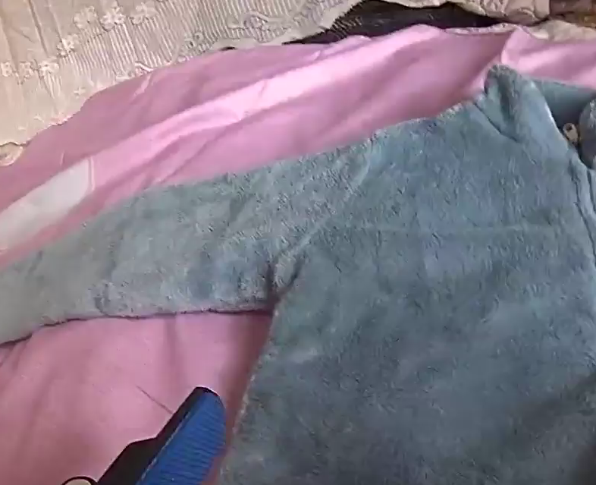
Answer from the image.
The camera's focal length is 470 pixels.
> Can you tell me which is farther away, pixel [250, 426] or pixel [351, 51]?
Pixel [351, 51]
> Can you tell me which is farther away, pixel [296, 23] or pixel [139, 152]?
Pixel [296, 23]
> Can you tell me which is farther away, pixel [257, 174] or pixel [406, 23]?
Pixel [406, 23]
